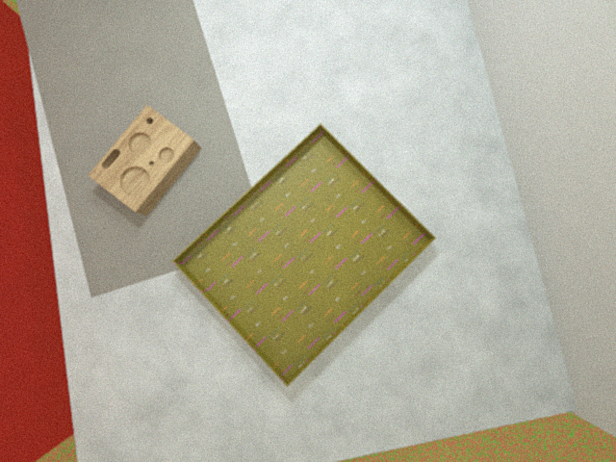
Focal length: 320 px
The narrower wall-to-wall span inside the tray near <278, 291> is 27.9 cm.
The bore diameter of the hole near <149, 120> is 1.3 cm.
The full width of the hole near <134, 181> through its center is 5.2 cm.
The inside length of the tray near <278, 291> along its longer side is 34.6 cm.
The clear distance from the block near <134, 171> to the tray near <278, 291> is 10.2 cm.
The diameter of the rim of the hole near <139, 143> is 3.9 cm.
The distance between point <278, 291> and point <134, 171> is 32.7 cm.
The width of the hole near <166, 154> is 2.7 cm.
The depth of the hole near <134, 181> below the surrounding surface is 0.9 cm.
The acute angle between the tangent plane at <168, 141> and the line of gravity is 89°.
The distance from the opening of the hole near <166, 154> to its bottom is 0.8 cm.
